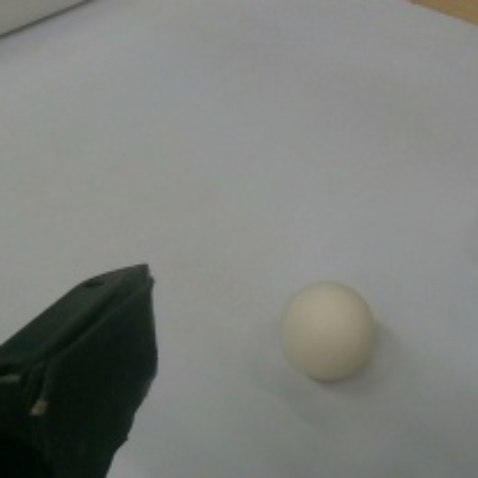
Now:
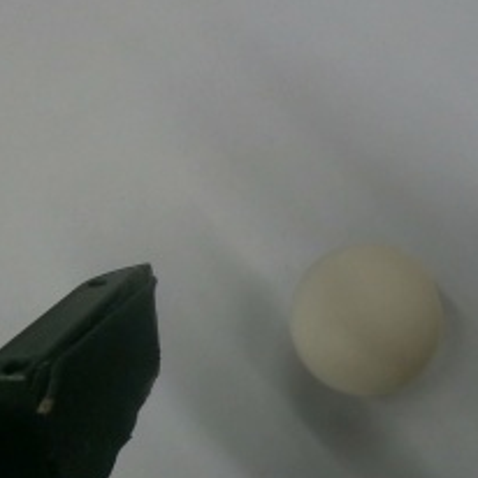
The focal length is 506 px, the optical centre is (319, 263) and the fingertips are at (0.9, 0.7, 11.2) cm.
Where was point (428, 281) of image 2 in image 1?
[366, 306]
